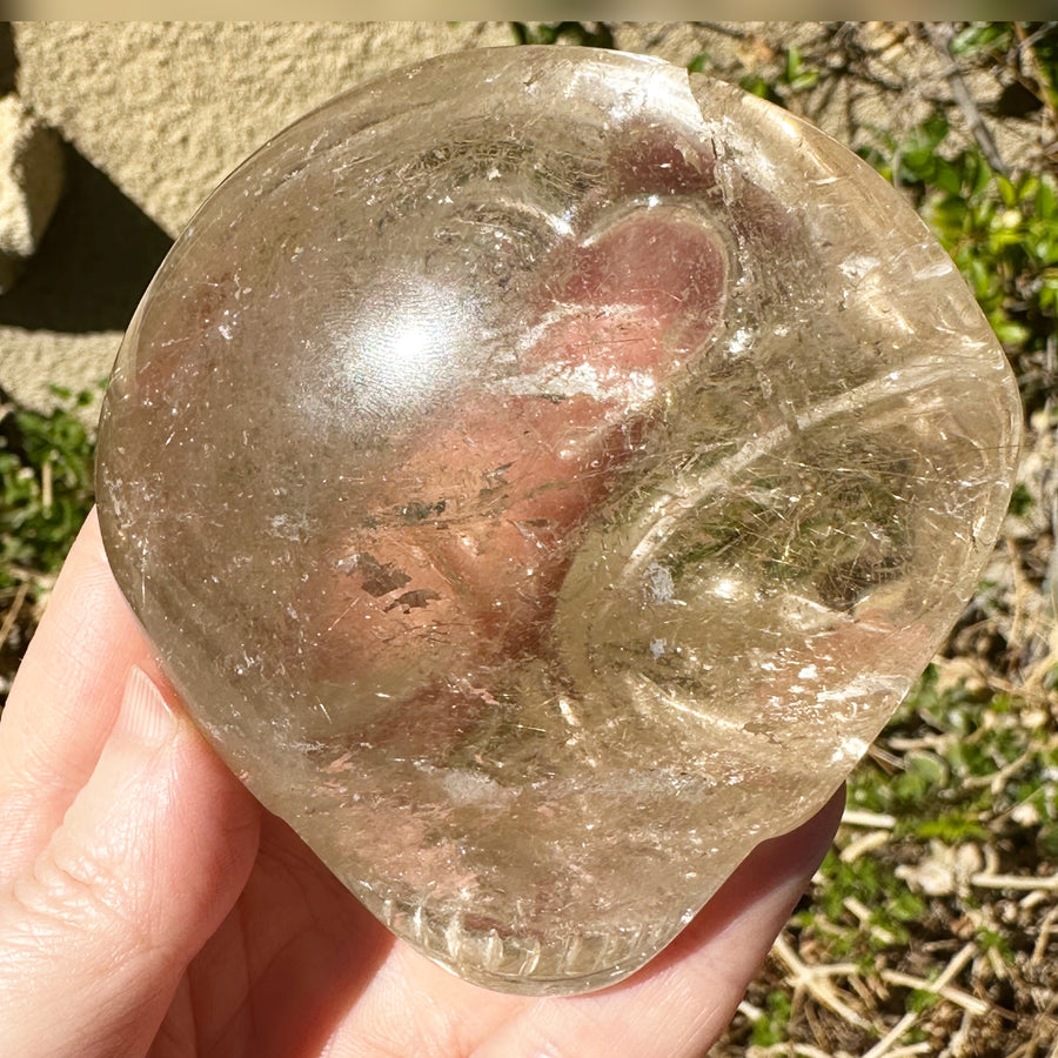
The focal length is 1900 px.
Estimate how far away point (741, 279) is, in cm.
19.2
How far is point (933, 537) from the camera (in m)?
0.198
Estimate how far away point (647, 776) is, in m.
0.200
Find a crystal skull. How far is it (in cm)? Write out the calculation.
Location: (549, 493)
Endpoints: (394, 930), (697, 76)
Apparent size = sqrt((697 - 394)^2 + (930 - 76)^2) = 906 px
Physical size: about 9.3 cm
Depth = focal length * physical size / apparent size = 1900 * 9.3 / 906 = 19.5 cm
